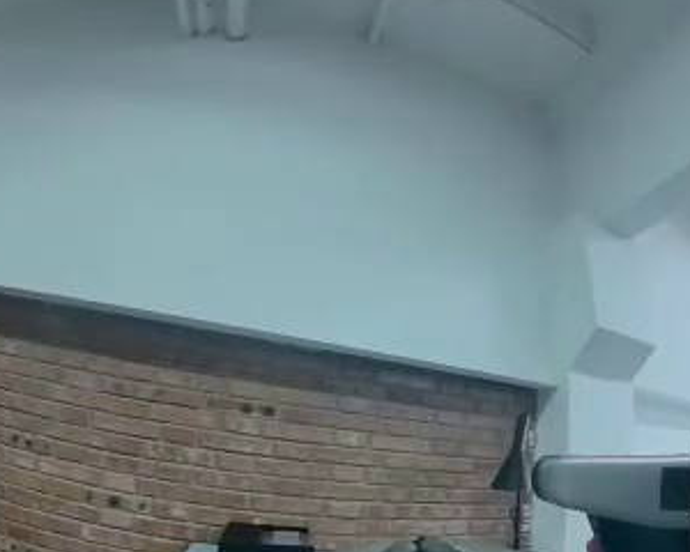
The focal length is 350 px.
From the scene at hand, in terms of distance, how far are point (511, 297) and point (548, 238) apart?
0.431m

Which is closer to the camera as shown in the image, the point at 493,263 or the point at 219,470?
the point at 219,470

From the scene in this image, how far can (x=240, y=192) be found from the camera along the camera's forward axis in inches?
49.33

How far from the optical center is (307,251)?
119.6 centimetres

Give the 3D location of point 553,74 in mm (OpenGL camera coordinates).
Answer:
(1103, 1216, -1735)

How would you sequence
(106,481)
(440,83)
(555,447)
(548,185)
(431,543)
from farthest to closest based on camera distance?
1. (440,83)
2. (548,185)
3. (555,447)
4. (106,481)
5. (431,543)

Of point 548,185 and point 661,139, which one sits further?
point 548,185

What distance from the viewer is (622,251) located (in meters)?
1.241

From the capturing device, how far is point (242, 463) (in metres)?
0.989

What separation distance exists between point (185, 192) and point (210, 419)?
0.764 meters

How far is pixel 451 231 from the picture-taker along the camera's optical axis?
135.3 centimetres

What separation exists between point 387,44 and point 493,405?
1.912 m

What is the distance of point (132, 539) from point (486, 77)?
2.640 m

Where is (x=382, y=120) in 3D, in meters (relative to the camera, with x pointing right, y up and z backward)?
(0.149, 0.686, -1.543)

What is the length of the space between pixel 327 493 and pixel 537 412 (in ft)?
2.966

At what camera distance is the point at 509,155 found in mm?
1647

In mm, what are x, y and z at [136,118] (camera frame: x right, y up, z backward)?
(-821, 646, -1331)

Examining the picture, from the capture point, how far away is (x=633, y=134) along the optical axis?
121.3 centimetres

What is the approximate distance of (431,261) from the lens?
1271 mm

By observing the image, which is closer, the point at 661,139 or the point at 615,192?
the point at 661,139

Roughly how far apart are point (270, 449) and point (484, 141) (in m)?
1.641

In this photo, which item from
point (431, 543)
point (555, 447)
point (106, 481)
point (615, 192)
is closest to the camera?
point (431, 543)

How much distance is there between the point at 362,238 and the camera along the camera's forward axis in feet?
4.122
